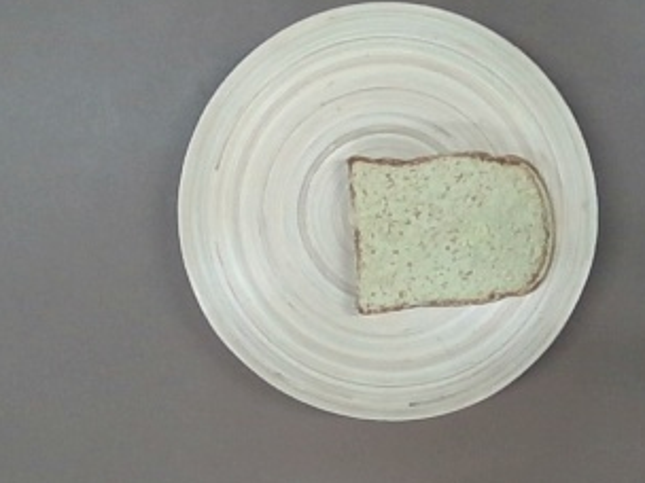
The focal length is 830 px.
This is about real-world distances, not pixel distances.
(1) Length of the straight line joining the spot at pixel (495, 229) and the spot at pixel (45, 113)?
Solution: approx. 14.0 inches
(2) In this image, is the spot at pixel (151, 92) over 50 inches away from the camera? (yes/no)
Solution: no
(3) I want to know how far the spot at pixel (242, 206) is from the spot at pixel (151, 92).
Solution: approx. 4.6 inches
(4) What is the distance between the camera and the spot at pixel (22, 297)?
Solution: approx. 26.6 inches
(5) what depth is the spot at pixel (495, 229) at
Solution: approx. 23.1 inches
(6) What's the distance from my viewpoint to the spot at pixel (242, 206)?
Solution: approx. 24.7 inches
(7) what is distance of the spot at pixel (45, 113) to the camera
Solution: approx. 25.8 inches
